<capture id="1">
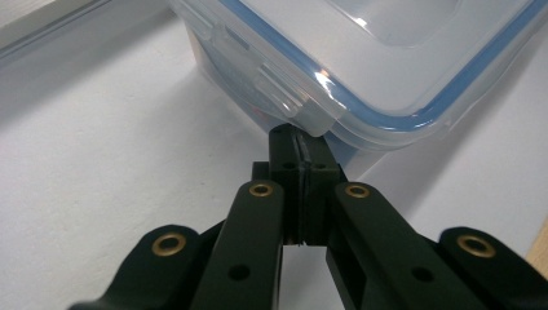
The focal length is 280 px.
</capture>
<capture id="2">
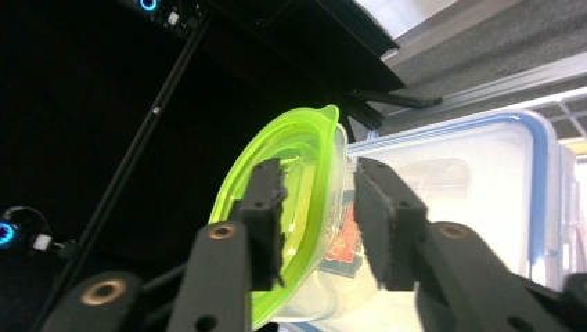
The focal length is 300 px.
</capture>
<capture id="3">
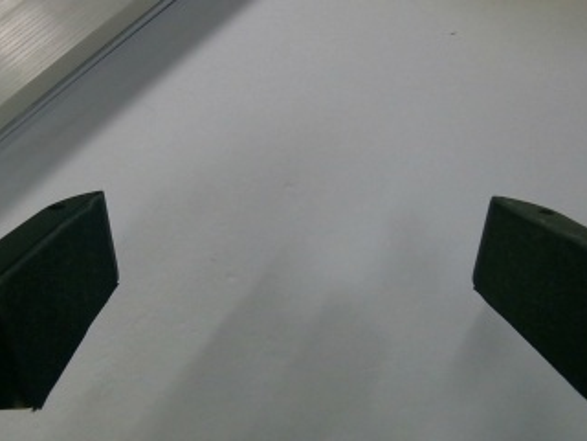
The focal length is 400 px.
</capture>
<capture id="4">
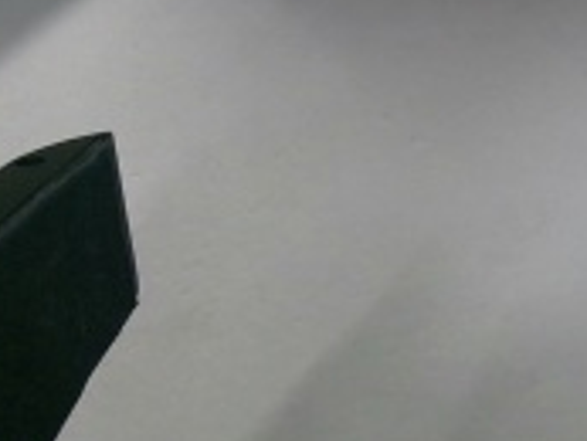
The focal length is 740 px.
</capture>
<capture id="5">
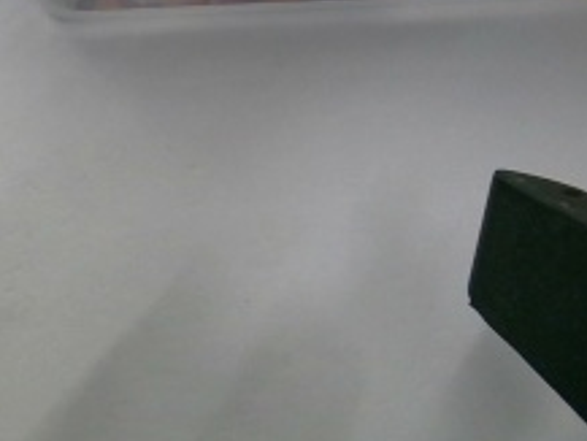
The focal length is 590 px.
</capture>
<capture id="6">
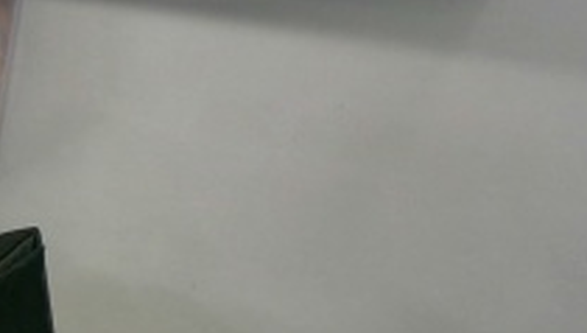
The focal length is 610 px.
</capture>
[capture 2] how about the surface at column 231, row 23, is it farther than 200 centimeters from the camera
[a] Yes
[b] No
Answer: b
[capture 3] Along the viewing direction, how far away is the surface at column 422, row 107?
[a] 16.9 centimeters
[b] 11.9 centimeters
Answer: a
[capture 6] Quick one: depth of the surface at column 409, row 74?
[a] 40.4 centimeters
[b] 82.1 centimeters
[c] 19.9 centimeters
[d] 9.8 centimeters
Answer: c
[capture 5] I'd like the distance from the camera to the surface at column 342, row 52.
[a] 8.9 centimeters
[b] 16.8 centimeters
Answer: b
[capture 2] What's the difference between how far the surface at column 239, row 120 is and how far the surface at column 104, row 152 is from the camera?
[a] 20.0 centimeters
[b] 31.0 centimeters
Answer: b
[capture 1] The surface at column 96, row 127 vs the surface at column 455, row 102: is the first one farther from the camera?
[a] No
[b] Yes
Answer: b
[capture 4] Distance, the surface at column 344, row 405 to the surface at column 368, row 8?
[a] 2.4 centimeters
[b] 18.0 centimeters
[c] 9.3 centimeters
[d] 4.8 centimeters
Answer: c
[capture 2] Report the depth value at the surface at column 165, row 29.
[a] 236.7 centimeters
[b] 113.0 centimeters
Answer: b
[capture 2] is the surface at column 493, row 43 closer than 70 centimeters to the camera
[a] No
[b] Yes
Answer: a
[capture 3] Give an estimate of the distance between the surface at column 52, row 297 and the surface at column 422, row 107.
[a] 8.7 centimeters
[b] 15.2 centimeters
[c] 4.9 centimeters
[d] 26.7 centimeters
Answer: b
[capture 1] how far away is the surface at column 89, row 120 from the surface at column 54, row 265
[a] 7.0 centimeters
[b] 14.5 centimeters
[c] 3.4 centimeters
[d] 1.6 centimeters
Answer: a
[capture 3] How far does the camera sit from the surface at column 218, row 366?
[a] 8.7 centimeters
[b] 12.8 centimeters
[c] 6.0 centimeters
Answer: b
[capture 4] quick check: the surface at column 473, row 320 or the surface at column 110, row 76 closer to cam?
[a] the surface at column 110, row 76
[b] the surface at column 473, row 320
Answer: b
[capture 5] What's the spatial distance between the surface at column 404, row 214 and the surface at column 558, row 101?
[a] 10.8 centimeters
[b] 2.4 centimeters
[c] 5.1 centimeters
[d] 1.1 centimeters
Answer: c
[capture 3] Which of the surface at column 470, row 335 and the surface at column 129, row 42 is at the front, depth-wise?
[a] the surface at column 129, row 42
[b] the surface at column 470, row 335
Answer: b
